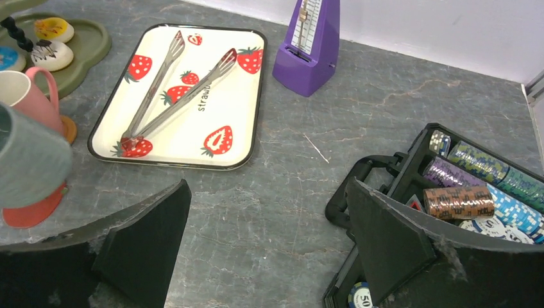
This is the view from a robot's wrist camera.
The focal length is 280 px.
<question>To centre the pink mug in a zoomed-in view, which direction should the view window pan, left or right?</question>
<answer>left</answer>
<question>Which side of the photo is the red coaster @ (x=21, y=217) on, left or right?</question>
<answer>left</answer>
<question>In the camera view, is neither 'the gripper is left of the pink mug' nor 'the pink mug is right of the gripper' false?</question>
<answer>no</answer>
